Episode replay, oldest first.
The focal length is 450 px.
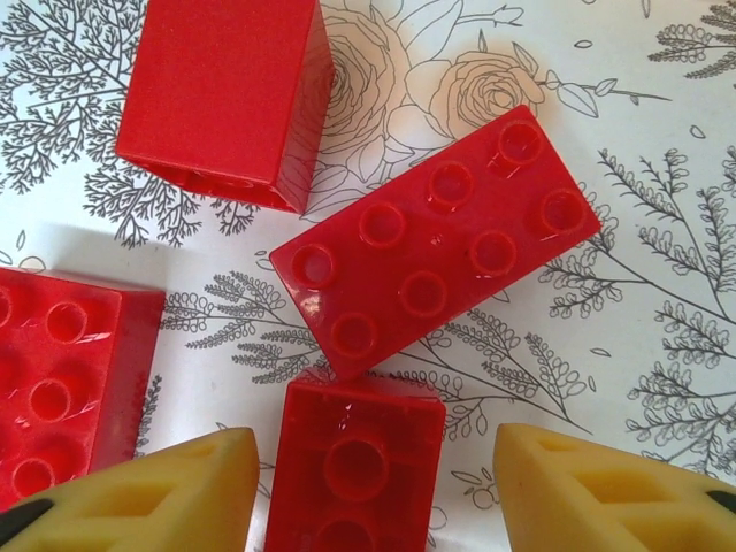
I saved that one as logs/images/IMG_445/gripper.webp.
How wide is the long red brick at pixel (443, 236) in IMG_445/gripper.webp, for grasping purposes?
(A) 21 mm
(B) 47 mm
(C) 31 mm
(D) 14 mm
(C) 31 mm
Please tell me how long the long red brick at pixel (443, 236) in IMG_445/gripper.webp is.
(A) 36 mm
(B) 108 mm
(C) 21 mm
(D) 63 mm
(D) 63 mm
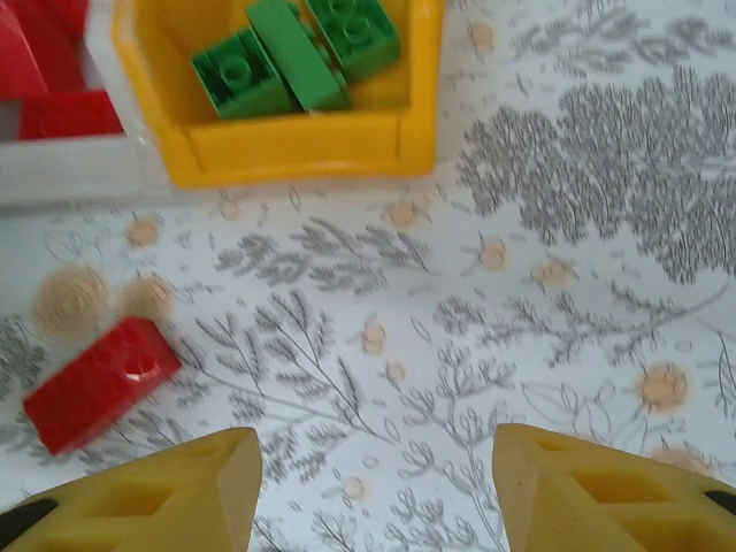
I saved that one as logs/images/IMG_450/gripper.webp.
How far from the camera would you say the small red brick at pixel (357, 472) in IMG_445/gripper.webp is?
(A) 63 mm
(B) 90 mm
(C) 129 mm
(B) 90 mm
